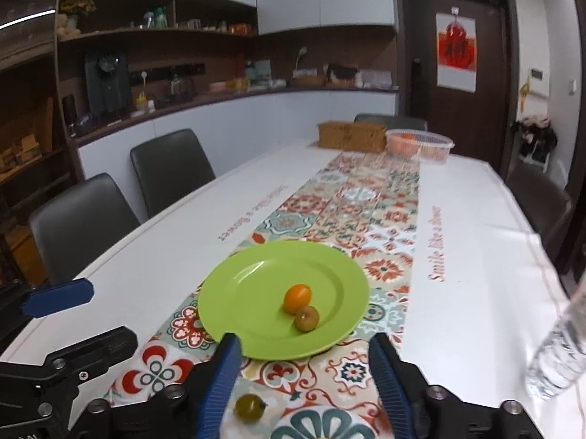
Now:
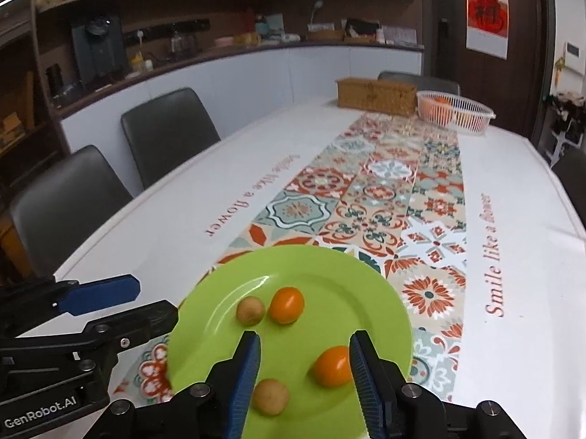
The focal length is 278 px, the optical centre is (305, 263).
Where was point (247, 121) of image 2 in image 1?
[238, 162]
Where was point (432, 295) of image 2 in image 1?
[386, 269]
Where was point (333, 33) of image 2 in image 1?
[316, 79]
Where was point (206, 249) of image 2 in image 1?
[218, 249]
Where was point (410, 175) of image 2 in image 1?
[374, 196]
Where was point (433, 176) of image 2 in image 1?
[393, 197]
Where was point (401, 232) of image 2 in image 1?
[364, 233]
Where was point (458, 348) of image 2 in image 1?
[407, 299]
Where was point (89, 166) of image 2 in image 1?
[103, 190]
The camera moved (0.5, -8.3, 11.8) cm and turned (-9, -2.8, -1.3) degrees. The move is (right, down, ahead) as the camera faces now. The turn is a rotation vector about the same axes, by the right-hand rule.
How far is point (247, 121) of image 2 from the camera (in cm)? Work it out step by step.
In image 1: (238, 162)
Lens distortion: too large to triangulate
Depth by eye ≈ 135.8 cm
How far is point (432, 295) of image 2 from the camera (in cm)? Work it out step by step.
In image 1: (386, 269)
Lens distortion: too large to triangulate
Depth by eye ≈ 26.9 cm
